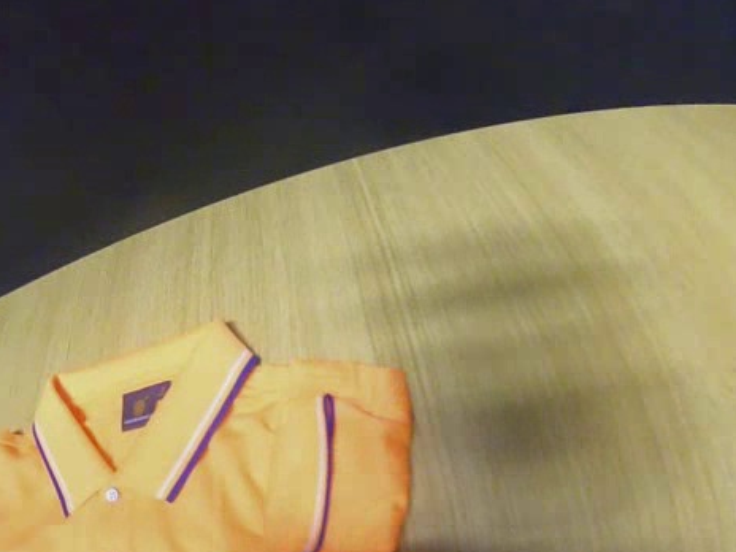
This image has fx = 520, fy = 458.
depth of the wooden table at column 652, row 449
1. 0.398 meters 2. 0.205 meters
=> 2
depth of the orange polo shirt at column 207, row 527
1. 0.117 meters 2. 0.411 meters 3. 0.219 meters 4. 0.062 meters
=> 3
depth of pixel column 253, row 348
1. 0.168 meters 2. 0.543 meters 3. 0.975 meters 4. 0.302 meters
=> 4
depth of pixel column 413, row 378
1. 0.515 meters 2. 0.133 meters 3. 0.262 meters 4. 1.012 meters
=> 3
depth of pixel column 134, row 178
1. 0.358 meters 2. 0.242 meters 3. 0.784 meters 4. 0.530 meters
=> 1
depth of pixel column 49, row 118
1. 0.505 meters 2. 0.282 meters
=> 2
